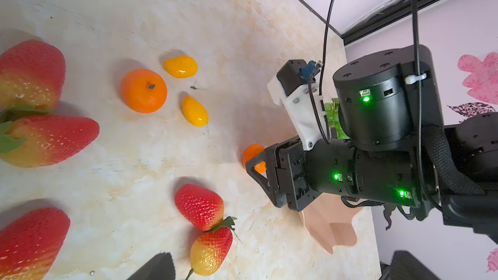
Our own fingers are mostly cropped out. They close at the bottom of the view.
Lining the jaws up with the strawberry at pixel (23, 76) requires a translation of 18 cm left and 5 cm up.
Moving straight along its axis, the tool tip reaches the level of the strawberry at pixel (23, 76) after 10 cm.
